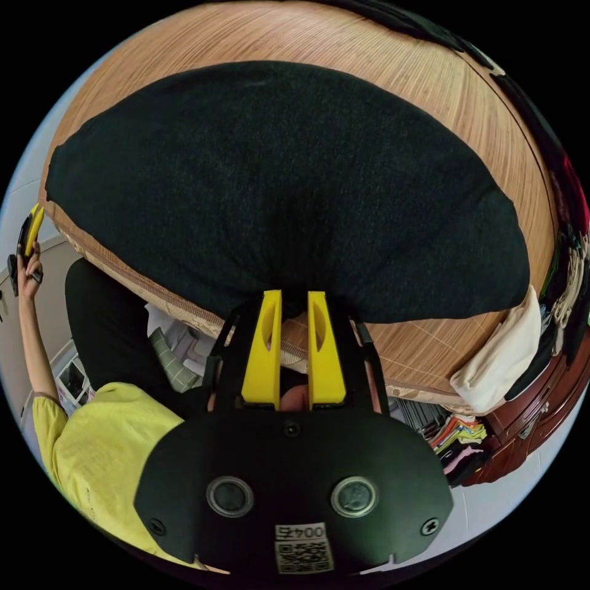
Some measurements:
Q: Measure the straight-line distance from the point at (245,295) to the point at (168,250). (in inches)
A: 4
Q: Measure the straight-line distance from the point at (381,349) to the point at (237,252). (in inches)
A: 10
Q: Measure the straight-line distance from the point at (373,327) to the point at (255,235). (in inches)
A: 8
Q: What's the front-to-back distance from the point at (255,235) to the point at (245,295), relative to the camera? (in inches)
A: 1
Q: Of the point at (168,250) and the point at (373,327), which sits deeper in the scene?
A: point at (373,327)
Q: What's the depth to the point at (381,349)? (in inches)
A: 10
